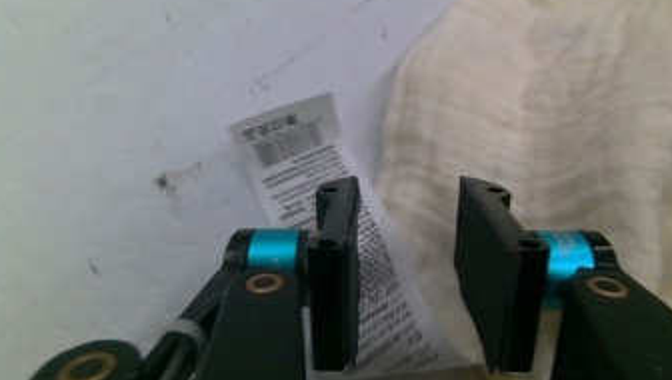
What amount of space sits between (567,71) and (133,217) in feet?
0.420

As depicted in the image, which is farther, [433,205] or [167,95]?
[167,95]

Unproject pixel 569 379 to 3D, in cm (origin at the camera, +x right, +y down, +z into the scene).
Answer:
(3.7, 3.0, 6.6)

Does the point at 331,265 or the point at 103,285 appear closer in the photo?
the point at 331,265

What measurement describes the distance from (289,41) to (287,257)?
0.287ft

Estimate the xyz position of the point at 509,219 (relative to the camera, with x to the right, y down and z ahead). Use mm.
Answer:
(32, 5, 77)

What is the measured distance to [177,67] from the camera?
0.136 metres

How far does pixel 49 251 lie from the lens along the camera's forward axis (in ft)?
0.366

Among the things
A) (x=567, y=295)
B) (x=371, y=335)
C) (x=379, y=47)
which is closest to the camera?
(x=567, y=295)

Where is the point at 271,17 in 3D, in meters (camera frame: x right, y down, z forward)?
(-0.022, -0.058, 0.148)

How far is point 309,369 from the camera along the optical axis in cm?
10.4

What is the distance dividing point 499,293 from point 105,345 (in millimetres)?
61

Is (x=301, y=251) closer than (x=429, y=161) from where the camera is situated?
Yes

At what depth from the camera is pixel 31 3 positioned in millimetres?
141

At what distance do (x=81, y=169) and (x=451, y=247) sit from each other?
0.325ft

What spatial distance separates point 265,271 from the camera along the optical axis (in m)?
0.076

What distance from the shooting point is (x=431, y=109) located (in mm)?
131

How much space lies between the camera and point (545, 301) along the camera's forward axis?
0.233ft

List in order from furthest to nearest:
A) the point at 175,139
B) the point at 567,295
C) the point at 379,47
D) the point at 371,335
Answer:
the point at 379,47
the point at 175,139
the point at 371,335
the point at 567,295

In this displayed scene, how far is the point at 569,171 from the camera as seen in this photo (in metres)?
0.100

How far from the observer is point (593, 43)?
0.128m

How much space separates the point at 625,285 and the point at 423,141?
7.1 cm
